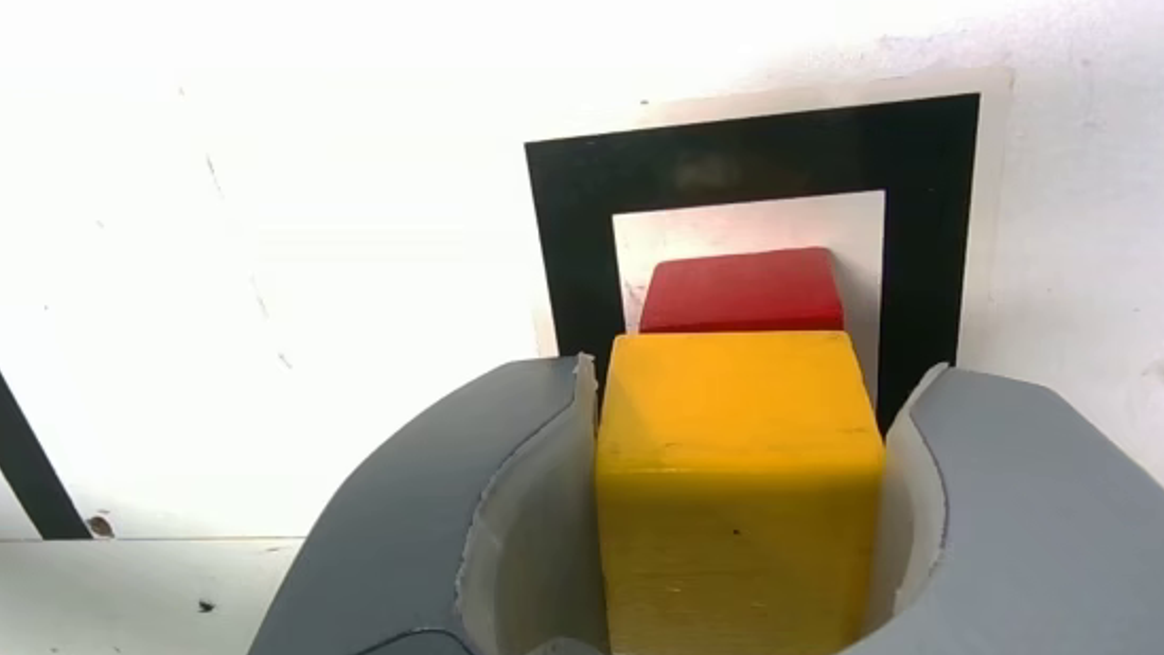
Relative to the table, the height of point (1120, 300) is 0.0 in.
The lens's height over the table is 7.5 in.
